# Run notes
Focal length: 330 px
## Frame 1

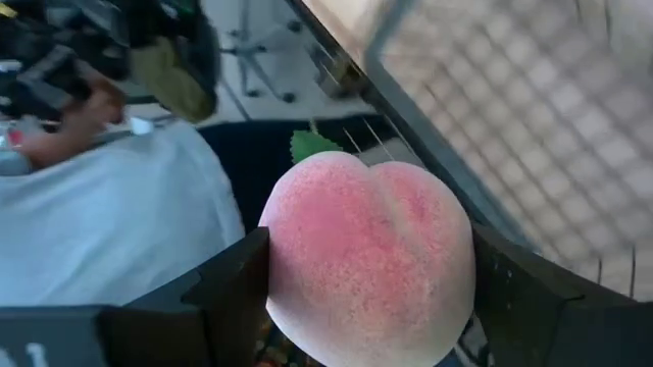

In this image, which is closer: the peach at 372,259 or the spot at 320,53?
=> I'd say the peach at 372,259.
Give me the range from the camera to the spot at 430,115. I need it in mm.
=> The camera is 364 mm from the spot at 430,115.
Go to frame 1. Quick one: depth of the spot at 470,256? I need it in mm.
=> 91 mm from the camera.
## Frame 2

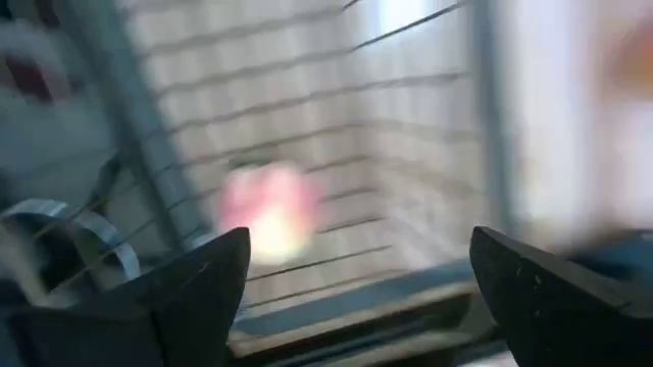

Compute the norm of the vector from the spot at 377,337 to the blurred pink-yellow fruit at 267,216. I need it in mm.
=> Roughly 185 mm in a straight line.
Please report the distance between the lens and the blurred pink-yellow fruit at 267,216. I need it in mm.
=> Around 215 mm.
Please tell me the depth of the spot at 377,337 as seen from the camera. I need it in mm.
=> About 318 mm.
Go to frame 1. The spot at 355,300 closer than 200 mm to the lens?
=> Yes
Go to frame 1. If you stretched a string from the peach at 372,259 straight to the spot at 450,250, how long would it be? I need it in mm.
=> approx 22 mm
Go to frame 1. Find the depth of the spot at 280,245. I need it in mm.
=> Approximately 96 mm.
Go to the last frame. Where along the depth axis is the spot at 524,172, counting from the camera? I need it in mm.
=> The depth is 301 mm.
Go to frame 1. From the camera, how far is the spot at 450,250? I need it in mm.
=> That's 91 mm.
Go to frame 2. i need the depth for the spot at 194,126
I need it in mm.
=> Its depth is about 256 mm.
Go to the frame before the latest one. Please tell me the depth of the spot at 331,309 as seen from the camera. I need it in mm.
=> 89 mm or so.
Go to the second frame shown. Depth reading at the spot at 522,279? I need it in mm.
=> Close to 80 mm.
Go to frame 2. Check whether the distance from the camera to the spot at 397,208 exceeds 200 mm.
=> Yes
